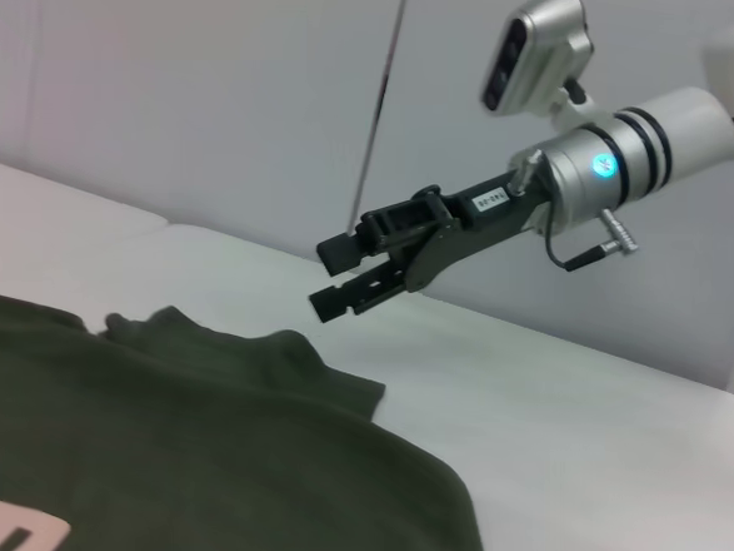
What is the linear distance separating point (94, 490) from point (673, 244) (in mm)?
569

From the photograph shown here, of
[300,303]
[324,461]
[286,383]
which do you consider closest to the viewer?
[324,461]

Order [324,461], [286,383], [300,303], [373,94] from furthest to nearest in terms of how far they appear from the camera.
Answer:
[373,94]
[300,303]
[286,383]
[324,461]

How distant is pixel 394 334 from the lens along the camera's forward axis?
0.64 metres

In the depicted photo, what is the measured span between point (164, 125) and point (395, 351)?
0.39m

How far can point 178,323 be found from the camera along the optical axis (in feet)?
1.77

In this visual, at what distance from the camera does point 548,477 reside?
1.529 ft

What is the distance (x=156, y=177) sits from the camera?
2.733 ft

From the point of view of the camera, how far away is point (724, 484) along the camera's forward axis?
1.701ft

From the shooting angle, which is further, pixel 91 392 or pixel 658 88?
pixel 658 88

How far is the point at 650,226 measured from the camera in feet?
2.38

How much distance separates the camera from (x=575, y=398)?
0.60 m

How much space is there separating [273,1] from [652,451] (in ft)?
1.76

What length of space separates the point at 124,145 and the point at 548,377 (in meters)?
0.51

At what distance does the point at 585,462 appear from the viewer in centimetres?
49.7

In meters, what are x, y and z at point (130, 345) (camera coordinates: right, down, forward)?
(-0.148, 0.044, 0.477)

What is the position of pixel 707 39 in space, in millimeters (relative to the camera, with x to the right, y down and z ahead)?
(295, -205, 676)

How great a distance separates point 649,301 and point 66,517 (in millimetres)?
578

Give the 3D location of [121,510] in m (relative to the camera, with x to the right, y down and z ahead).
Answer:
(-0.109, 0.104, 0.338)

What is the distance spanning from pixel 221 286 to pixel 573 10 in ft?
1.15

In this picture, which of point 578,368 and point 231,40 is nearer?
point 578,368

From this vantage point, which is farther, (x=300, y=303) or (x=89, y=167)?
(x=89, y=167)

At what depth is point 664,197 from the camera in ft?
2.35
